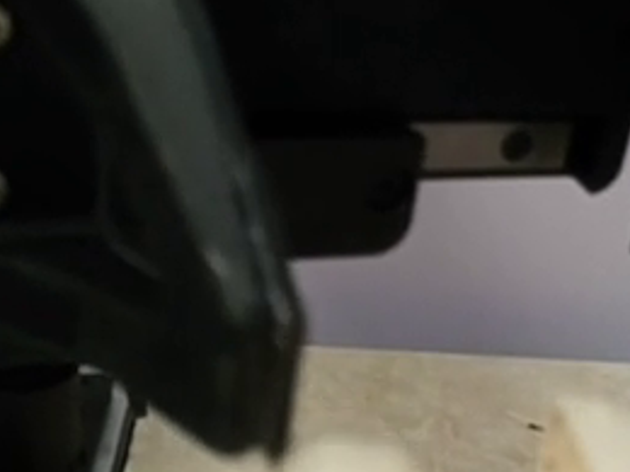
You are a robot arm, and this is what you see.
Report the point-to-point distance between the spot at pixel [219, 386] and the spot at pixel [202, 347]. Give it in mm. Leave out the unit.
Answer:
4
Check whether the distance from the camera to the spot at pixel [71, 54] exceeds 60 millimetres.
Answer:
Yes
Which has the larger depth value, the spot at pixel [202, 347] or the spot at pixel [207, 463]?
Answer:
spot at pixel [207, 463]
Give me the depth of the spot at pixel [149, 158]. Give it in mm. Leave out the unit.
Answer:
103
